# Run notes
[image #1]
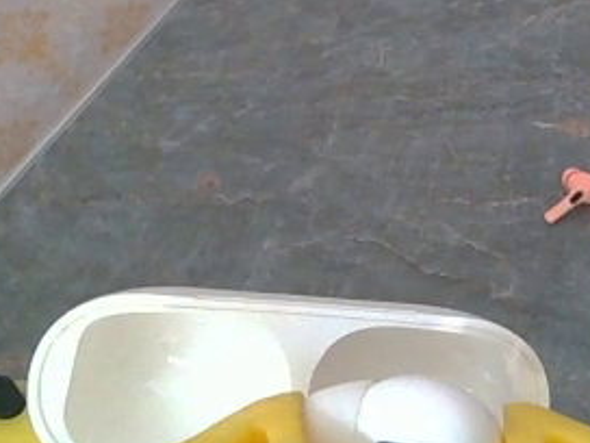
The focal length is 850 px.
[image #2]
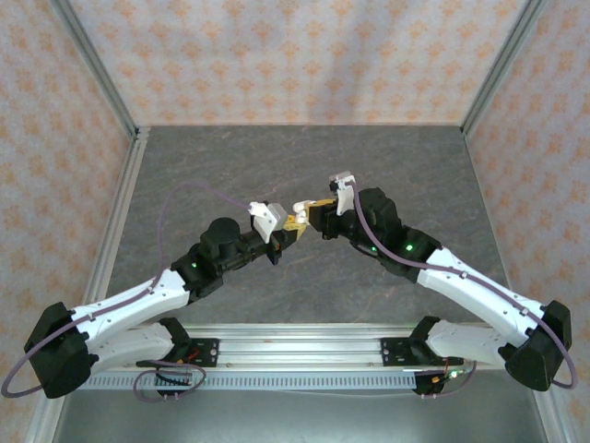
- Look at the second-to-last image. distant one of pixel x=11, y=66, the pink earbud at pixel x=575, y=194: pixel x=11, y=66
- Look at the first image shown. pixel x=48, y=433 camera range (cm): 10.3
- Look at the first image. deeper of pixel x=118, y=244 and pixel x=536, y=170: pixel x=118, y=244
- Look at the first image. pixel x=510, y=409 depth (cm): 8.9
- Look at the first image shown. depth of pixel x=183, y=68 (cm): 64.6
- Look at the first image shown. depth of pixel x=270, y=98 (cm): 57.5
